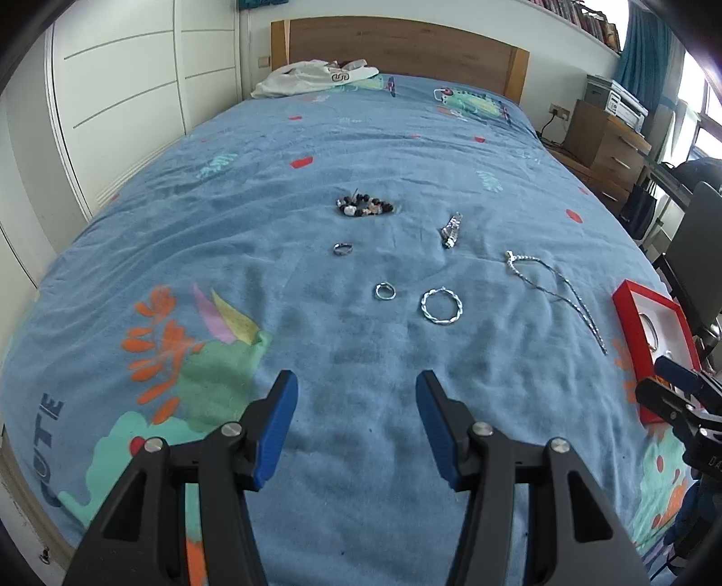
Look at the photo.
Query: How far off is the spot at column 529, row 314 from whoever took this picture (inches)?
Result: 9.8 inches.
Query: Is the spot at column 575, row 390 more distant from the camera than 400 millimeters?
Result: No.
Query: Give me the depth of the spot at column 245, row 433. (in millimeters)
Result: 72 millimeters.
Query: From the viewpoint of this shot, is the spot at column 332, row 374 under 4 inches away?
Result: No.
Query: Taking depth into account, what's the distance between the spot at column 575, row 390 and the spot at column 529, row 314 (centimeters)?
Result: 9.4 centimeters.
